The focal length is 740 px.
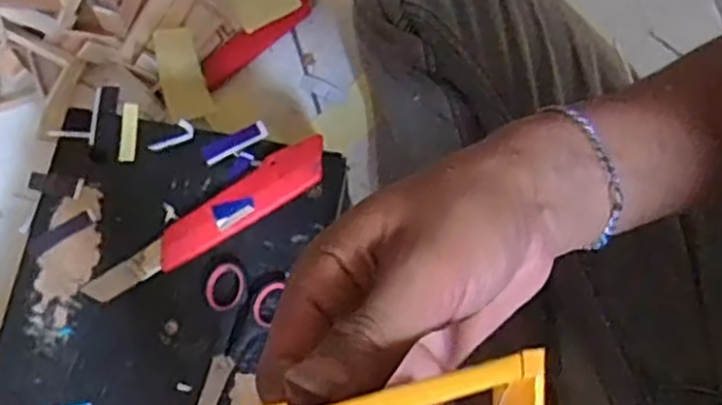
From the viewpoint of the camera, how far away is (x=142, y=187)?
51.1 centimetres

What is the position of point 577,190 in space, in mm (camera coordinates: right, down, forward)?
(84, -5, 285)

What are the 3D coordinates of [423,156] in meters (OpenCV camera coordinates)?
(0.049, -0.036, 0.580)

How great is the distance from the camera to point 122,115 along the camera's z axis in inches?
20.71

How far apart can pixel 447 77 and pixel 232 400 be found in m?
0.279

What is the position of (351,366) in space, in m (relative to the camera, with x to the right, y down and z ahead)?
(-0.003, 0.045, 0.204)

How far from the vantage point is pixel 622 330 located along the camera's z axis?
494 millimetres

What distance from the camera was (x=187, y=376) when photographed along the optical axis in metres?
0.476

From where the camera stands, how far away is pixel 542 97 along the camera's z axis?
541 mm

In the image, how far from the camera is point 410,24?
1.832 ft

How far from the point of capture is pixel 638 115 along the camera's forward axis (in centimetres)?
31.9

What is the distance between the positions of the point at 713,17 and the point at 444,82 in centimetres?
31.4

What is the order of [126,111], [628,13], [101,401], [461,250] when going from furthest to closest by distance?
[628,13]
[126,111]
[101,401]
[461,250]

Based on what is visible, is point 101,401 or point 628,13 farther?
point 628,13

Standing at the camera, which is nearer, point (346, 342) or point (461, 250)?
point (346, 342)

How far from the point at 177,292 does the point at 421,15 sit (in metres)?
0.268

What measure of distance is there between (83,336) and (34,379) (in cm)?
3.9

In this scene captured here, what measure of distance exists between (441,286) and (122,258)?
331 mm

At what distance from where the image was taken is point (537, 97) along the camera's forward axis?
0.541 m

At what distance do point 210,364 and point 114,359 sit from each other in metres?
0.064

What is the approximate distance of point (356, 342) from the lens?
209mm

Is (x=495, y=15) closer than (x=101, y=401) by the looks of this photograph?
No

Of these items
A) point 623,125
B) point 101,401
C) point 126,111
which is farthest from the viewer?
point 126,111
